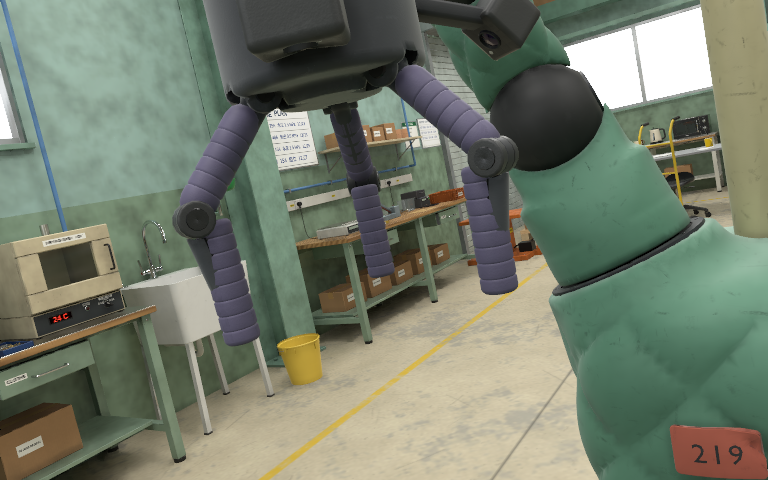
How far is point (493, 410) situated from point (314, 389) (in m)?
1.264

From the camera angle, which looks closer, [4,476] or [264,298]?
[4,476]

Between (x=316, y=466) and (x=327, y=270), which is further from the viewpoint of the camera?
(x=327, y=270)

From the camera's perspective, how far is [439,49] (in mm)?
7479

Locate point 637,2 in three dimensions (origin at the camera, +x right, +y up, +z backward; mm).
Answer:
(3724, 3489, -8815)

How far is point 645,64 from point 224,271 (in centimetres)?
1001.2

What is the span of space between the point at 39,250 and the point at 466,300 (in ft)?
11.012

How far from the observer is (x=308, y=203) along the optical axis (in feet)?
16.424

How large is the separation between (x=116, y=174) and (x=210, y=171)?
3772 mm

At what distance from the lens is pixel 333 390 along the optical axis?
3.581 meters

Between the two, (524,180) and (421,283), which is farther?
(421,283)

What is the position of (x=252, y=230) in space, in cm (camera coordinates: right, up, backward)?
(-97.0, 7.0, -442.4)

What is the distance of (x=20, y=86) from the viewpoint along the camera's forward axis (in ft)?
10.599

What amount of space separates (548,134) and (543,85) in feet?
0.162

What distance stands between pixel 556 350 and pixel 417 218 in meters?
2.050

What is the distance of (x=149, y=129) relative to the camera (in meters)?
3.861

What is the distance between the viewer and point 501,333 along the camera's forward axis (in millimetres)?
3995

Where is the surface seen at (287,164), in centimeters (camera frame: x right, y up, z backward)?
(-78.3, 61.3, -487.1)

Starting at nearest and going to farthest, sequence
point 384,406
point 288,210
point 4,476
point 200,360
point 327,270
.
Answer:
point 4,476 → point 384,406 → point 200,360 → point 288,210 → point 327,270

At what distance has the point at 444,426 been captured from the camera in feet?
9.108

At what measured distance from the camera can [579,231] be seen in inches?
22.83

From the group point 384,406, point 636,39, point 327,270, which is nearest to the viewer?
point 384,406

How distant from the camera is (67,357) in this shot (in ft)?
8.548
